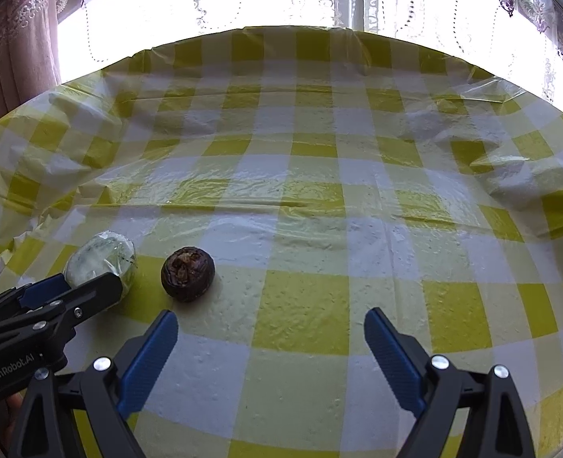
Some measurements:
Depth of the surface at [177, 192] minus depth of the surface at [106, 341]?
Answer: 11.5 cm
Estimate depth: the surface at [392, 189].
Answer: 23.3 cm
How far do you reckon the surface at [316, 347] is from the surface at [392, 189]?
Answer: 17.7 cm
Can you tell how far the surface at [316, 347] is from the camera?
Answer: 12.8 cm
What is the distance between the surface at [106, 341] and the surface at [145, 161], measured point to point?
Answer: 26.1 cm
